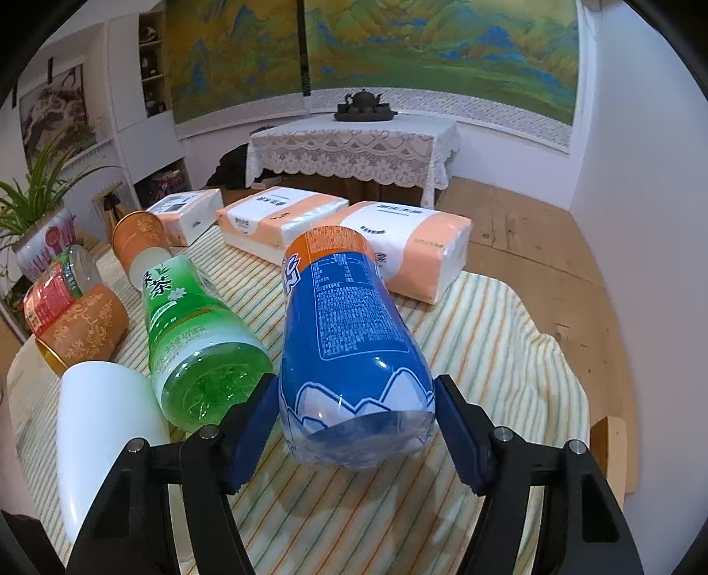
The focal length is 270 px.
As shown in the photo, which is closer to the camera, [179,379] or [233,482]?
[233,482]

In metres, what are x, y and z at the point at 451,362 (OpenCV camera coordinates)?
(0.062, 0.036, 0.166)

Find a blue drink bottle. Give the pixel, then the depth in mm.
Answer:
[349, 335], 101 mm

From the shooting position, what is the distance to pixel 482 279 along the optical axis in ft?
0.71

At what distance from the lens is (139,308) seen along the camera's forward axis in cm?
21.3

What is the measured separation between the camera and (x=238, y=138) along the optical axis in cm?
162.6

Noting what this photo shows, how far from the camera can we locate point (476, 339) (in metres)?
0.18

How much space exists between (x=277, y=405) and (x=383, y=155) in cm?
83.5

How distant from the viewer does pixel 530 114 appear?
2.908 ft

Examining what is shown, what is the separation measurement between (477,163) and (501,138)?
0.21 metres

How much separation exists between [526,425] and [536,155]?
4.861ft

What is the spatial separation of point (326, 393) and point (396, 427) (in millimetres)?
28

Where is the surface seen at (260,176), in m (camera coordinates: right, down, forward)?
(-0.404, -0.554, 1.024)

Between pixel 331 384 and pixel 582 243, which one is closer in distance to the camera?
pixel 331 384

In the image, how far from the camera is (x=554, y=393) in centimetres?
15.6

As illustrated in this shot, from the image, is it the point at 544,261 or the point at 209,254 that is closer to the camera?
the point at 209,254

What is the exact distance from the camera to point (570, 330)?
1.838 ft

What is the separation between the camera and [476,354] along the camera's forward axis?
169 millimetres
